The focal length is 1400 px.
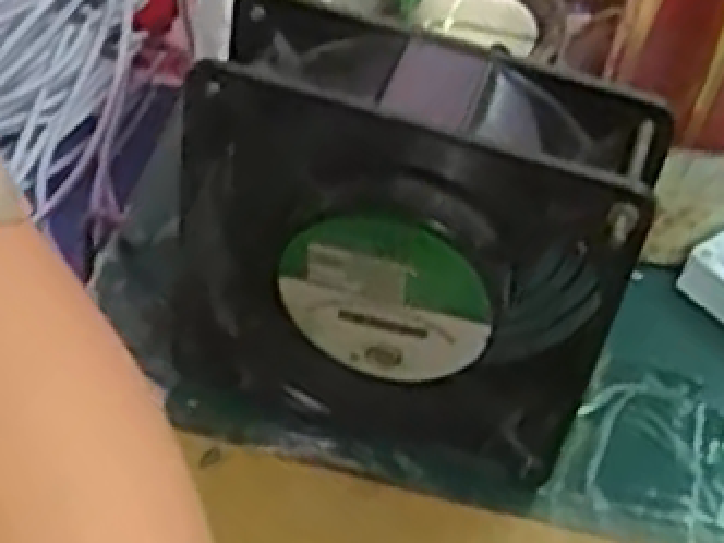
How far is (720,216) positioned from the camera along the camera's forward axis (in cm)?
47.5

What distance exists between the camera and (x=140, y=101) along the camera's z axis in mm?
927

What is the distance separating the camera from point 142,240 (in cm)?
46.5

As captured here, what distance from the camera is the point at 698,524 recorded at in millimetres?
418

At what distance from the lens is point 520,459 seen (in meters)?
0.411

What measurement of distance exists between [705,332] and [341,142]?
0.168 m

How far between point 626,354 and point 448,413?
0.268 feet

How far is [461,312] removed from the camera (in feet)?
1.226

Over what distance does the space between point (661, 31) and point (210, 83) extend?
0.558 ft

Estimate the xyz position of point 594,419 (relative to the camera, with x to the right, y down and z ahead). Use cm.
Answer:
(7.3, 4.7, 44.4)

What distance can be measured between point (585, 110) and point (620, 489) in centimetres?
12.4

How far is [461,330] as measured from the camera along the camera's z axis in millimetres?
377

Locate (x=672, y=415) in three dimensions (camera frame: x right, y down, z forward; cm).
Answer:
(9.7, 4.5, 44.1)

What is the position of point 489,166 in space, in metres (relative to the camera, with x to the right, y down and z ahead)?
(0.031, -0.025, 0.350)

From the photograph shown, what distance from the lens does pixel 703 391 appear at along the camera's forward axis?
45.1 centimetres

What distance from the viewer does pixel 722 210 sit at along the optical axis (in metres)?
0.472
